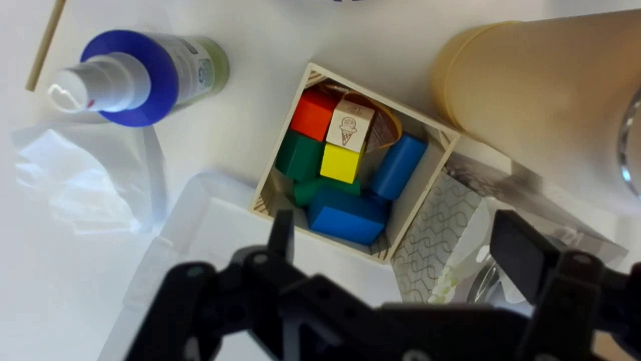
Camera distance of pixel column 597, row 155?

Looking through the camera, pixel column 597, row 155 is about 15.8 centimetres away.

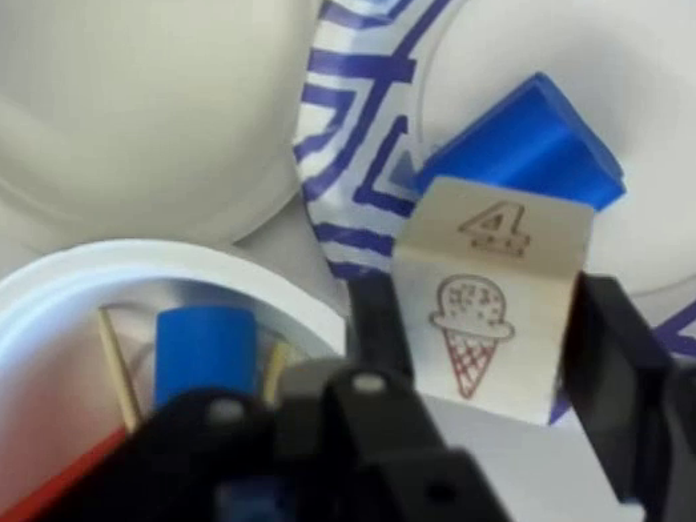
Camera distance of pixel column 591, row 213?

Looking through the camera, pixel column 591, row 213 is about 17.8 centimetres away.

